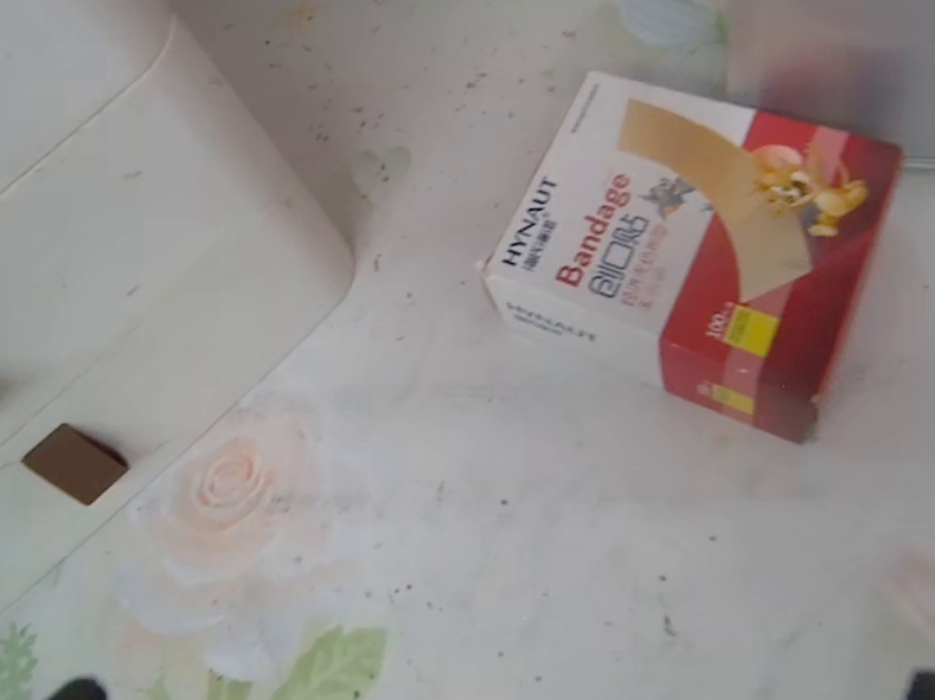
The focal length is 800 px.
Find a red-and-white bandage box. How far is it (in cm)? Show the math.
Position in the image: (717, 252)
Opposite edges: (529, 184), (857, 298)
Apparent size = sqrt((857 - 529)^2 + (298 - 184)^2) = 347 px
Physical size ≈ 12.9 cm
Depth = focal length * physical size / apparent size = 800 * 12.9 / 347 = 29.7 cm
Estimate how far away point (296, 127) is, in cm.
43.5
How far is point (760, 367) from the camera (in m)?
0.272
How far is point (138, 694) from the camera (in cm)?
31.3
